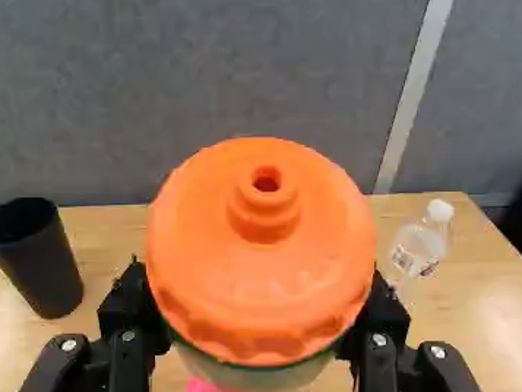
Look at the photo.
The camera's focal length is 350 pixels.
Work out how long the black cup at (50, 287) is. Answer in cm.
~17.1 cm.
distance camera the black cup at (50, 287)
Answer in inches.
~18.2 in.
